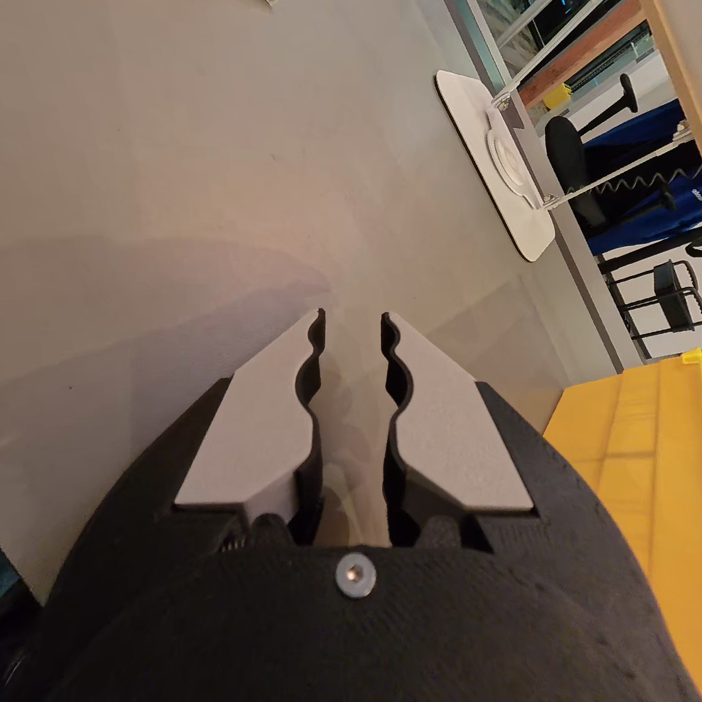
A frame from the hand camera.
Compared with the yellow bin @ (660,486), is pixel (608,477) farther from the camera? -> Yes.
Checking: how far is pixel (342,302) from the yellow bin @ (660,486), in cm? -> Around 18.6 centimeters.
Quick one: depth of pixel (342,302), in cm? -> Around 17.5 centimeters.
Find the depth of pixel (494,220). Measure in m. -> Around 0.342 meters.
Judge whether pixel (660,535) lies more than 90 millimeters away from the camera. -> Yes.
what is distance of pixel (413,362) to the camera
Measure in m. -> Around 0.101 meters.
